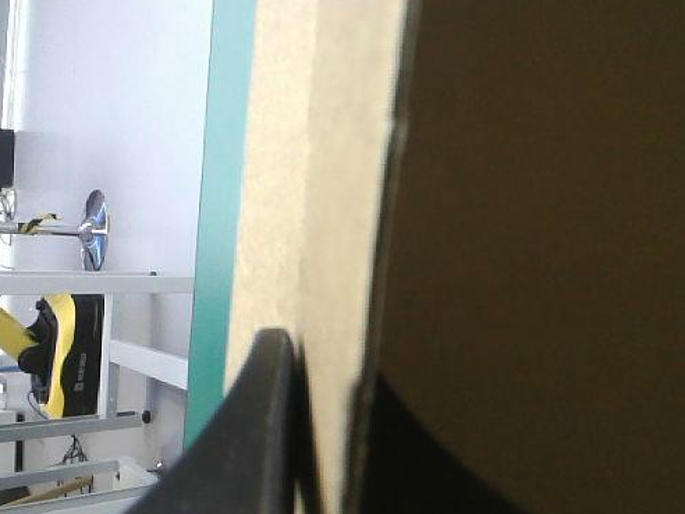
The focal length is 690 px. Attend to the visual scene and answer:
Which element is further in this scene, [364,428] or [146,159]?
[146,159]

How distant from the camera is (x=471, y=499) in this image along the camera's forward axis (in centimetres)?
7.1

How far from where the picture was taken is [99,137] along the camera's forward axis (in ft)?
10.126

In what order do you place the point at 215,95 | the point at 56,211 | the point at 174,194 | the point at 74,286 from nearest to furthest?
the point at 215,95, the point at 74,286, the point at 174,194, the point at 56,211

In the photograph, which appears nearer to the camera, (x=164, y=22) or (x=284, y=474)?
(x=284, y=474)

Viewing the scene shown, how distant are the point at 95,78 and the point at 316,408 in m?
3.373

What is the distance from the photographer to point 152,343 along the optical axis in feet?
8.523

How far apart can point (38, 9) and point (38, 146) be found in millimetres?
817

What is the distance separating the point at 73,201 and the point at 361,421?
352.2 cm

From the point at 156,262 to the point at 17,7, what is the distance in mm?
2540

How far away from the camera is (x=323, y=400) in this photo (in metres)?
0.092

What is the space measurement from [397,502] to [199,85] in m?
2.461

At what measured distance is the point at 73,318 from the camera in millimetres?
2622

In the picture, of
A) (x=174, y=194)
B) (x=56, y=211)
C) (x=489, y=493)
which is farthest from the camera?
(x=56, y=211)

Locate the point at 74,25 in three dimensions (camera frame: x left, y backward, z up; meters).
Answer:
(1.361, -3.365, 1.174)

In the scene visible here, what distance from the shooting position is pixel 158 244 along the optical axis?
2.627 meters

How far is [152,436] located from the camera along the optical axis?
8.438ft

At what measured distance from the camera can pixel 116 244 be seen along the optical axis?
9.592ft

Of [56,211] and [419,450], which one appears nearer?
[419,450]

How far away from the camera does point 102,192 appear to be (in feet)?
10.014

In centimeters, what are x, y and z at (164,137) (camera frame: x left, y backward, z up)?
(68.5, -259.8, 46.2)

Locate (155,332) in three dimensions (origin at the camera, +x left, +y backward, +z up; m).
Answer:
(0.701, -2.579, -0.281)

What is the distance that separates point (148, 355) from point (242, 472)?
2.590 meters
